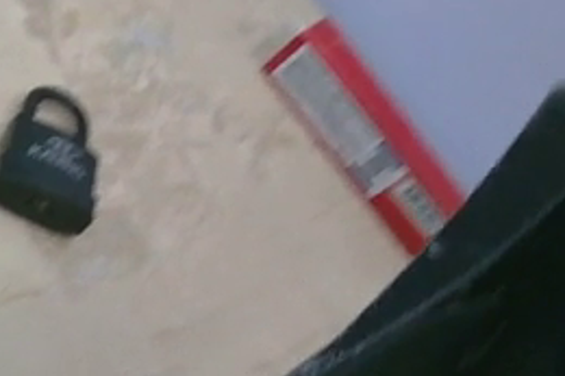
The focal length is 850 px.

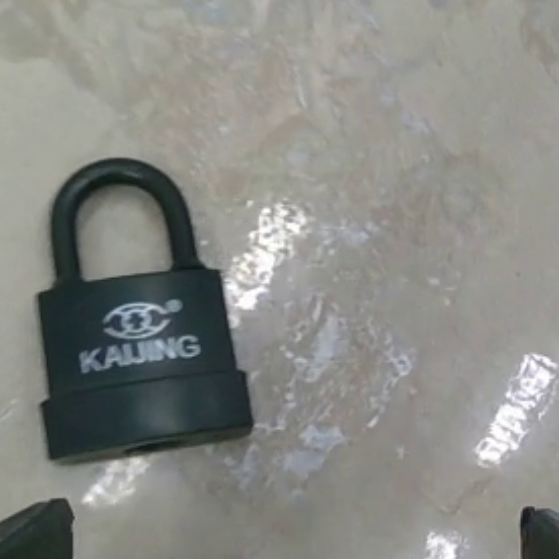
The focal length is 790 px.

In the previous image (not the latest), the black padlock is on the left.
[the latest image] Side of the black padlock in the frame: left.
